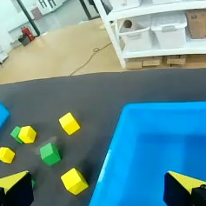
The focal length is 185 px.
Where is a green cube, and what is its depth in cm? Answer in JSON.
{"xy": [50, 155], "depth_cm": 34.5}
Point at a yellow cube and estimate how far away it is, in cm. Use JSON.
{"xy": [72, 182], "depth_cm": 28.2}
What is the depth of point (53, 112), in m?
0.486
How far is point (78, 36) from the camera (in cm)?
285.3
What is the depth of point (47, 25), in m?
3.921
